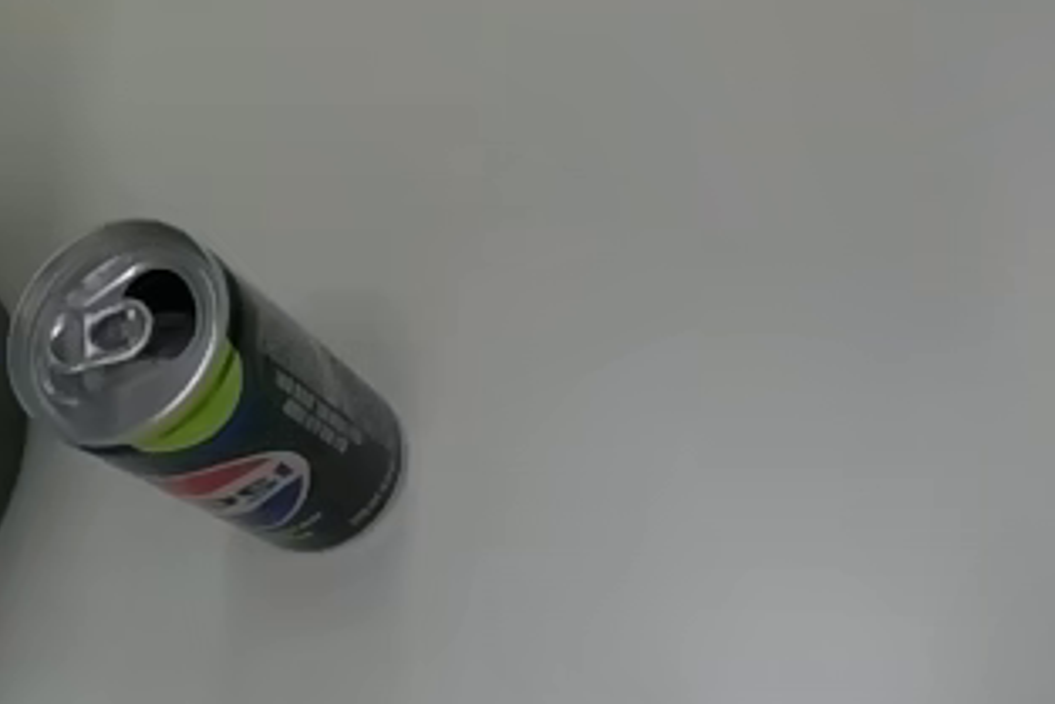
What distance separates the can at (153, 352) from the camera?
About 28.6 cm.
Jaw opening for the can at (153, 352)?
About 4.8 cm.
